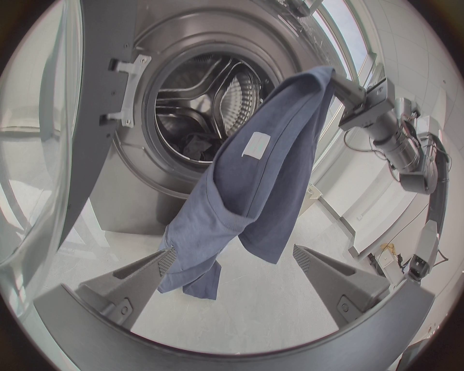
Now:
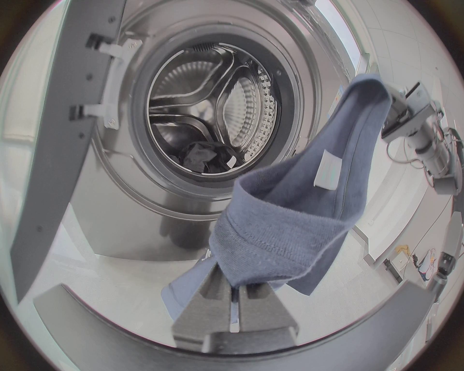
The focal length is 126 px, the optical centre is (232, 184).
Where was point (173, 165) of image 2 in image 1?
[175, 154]
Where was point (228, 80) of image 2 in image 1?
[226, 75]
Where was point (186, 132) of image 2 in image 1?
[185, 122]
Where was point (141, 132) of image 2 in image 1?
[152, 130]
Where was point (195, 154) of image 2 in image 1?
[193, 144]
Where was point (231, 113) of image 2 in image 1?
[227, 106]
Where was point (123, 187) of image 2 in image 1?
[135, 171]
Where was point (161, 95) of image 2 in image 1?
[163, 89]
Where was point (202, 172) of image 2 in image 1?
[199, 159]
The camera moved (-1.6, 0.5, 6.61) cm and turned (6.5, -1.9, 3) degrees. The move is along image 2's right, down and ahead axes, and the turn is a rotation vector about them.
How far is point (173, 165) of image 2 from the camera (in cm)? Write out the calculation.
Same point in image 1: (175, 154)
Lens distortion: small
Corrected for the turn = (175, 154) rotated by (-6.5, 1.9, -3) degrees = (180, 172)
Shift in x = 180 − 173 = 7 px, too small to triangulate
Estimated depth ≈ 25.9 cm
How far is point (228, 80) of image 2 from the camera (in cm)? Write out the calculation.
Same point in image 1: (226, 75)
Lens distortion: too large to triangulate
Estimated depth ≈ 37.6 cm
